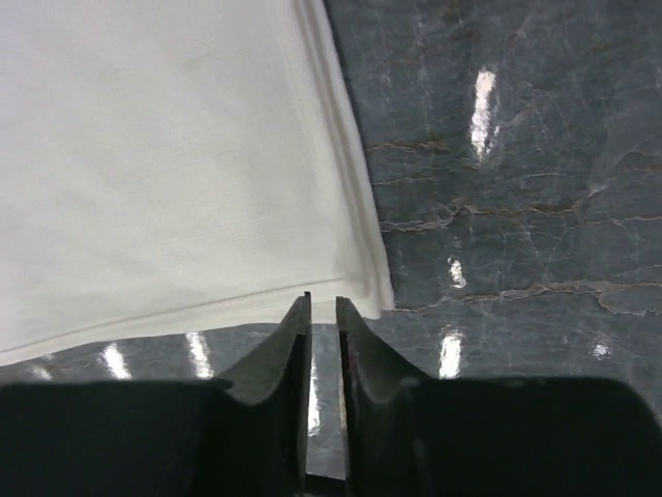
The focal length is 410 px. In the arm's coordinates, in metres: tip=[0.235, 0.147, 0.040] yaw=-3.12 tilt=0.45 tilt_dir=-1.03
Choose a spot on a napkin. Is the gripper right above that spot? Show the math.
Napkin: pixel (156, 155)
Spot straight below the gripper: (340, 266)
Error right in the image ≈ -0.078 m
Error up in the image ≈ 0.046 m
Image right, in the arm's axes = (cos(yaw), sin(yaw)) = (cos(-3.12), sin(-3.12)) = (-1.000, -0.022)
Image up, in the arm's axes = (-sin(yaw), cos(yaw)) = (0.022, -1.000)
Move = error right · image right + error up · image up = -0.078 · (-1.000, -0.022) + 0.046 · (0.022, -1.000) = (0.079, -0.044) m
Goal = tip + move = (0.235, 0.147) + (0.079, -0.044) = (0.314, 0.103) m
Length of the move = √(0.079² + (-0.044)²) = 0.090 m
Lined up (within 0.02 m)? 0.090 ≥ 0.02, so no
